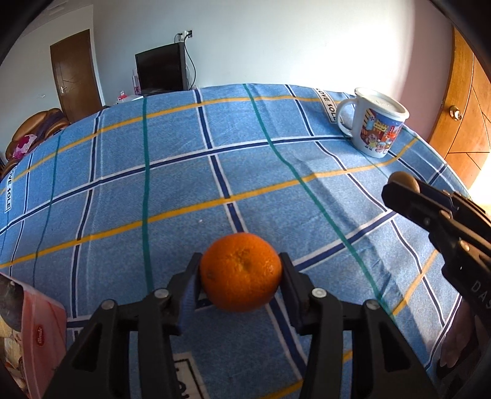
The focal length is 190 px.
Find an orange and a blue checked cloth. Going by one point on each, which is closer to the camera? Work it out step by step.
Orange: at (241, 272), depth ≈ 8.8 cm
Blue checked cloth: at (184, 160), depth ≈ 20.3 cm
Compare the depths: 8.8 < 20.3
Answer: orange
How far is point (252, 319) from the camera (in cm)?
10.4
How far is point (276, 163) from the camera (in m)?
0.205
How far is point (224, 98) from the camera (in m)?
0.232
